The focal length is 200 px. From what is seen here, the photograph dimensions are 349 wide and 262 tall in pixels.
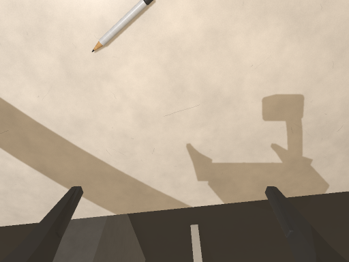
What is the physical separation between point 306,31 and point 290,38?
1.8 centimetres

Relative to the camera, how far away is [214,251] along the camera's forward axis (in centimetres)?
164.7

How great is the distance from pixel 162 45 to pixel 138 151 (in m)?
0.161

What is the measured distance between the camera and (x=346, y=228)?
1508 millimetres

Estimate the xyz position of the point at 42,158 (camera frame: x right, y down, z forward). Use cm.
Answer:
(-21.6, 4.5, 31.9)

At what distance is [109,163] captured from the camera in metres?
0.325

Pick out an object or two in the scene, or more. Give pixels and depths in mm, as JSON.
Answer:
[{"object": "pen", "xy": [122, 23], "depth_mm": 217}]

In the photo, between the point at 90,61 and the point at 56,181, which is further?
the point at 56,181

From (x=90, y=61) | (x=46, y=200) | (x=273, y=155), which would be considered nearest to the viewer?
(x=90, y=61)

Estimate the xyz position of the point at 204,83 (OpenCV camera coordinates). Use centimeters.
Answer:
(3.9, -6.3, 25.9)

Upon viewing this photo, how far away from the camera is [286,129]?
0.968ft

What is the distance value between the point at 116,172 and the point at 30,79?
183 mm

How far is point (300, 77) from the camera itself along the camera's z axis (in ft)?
0.841

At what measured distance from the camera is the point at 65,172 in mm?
334

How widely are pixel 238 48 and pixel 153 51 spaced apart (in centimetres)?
10.3

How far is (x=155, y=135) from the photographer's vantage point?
11.78 inches

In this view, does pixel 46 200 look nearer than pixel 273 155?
No

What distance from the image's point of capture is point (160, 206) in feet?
1.240
